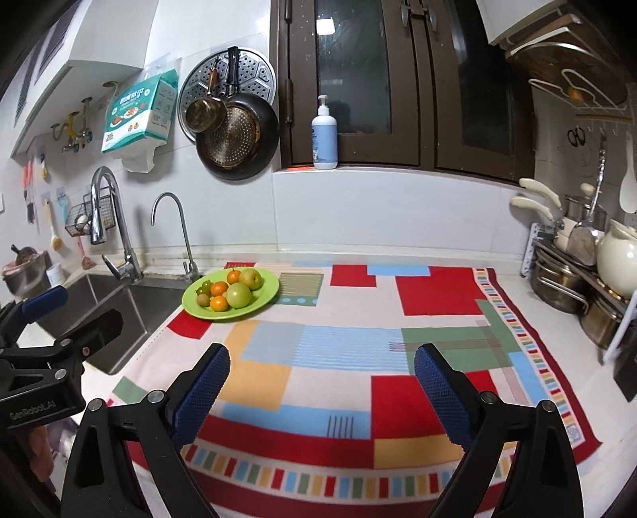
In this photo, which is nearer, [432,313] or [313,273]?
[432,313]

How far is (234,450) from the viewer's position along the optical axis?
0.212m

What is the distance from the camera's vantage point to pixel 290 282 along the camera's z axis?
0.569 m

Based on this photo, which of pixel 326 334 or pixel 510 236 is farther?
pixel 510 236

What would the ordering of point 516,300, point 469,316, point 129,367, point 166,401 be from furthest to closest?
point 516,300, point 469,316, point 129,367, point 166,401

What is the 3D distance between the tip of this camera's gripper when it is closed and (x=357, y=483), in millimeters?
185

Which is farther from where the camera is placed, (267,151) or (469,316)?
(267,151)

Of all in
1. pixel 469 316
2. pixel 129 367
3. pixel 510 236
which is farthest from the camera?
pixel 510 236

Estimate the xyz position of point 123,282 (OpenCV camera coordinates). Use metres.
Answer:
(-0.671, 0.029, 0.627)

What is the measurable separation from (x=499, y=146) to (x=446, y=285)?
0.444 metres

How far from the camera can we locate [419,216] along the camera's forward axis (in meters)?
0.558

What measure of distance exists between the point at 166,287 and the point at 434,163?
816 mm

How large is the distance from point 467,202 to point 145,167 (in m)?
0.887

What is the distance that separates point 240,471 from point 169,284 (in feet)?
1.919

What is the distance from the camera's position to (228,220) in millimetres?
624

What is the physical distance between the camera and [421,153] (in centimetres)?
54.5

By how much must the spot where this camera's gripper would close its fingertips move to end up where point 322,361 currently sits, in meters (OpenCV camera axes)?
(0.000, 0.092, 0.218)

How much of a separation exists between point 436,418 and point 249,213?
0.598 m

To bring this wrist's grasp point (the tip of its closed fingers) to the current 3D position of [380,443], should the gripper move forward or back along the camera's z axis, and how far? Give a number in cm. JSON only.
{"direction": "forward", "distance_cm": 9.2}

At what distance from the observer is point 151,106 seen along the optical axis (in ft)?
1.285

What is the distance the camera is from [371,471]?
0.190 meters

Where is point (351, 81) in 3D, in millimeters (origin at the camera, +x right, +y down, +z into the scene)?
(76, -502, 490)

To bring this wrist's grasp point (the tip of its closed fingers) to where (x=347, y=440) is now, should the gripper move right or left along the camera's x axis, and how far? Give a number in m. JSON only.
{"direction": "right", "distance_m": 0.027}

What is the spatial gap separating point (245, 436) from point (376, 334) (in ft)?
0.848

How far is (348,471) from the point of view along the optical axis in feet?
0.633

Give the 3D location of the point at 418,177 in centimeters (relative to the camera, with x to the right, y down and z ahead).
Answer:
(22.6, -22.8, 51.5)

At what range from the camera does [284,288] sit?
54.4 cm
